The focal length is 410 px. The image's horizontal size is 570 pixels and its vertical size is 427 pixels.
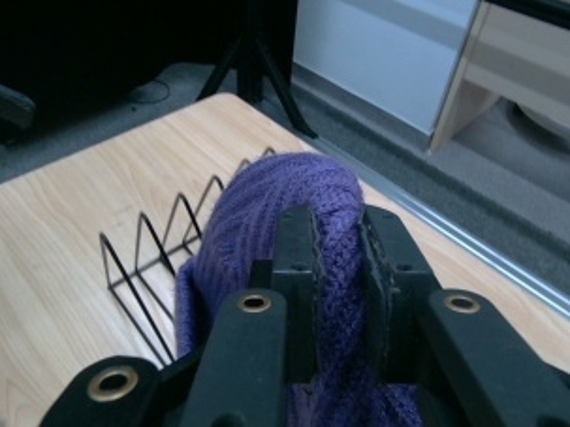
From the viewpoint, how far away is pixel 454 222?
1.329 m

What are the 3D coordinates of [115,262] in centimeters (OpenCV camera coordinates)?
(-19.6, 5.7, 48.3)

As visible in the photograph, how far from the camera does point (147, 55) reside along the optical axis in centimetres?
171.4

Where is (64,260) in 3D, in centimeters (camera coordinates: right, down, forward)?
(-25.6, 5.5, 48.6)

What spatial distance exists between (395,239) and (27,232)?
544mm

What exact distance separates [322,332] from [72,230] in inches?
19.92

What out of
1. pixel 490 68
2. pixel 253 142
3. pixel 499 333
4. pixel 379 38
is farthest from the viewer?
pixel 379 38

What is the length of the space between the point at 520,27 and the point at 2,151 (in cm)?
178.7

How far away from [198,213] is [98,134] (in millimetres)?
1278

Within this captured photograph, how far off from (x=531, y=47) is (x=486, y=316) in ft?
4.576

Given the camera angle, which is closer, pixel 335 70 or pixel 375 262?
pixel 375 262

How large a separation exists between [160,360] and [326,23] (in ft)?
5.058

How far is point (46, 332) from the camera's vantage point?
16.72 inches

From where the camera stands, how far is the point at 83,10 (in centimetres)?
143.8

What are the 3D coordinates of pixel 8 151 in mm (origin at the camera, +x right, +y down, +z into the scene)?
(-1012, -228, 1529)

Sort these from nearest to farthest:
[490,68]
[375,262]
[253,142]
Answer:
[375,262]
[253,142]
[490,68]

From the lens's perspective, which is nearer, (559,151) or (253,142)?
(253,142)

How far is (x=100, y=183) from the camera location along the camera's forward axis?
57.4 cm

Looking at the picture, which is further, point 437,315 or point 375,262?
point 375,262

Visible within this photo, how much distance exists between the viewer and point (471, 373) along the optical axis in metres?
0.054

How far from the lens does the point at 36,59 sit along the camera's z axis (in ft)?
4.674

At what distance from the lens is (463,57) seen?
4.279 feet

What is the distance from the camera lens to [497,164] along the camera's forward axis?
5.035ft
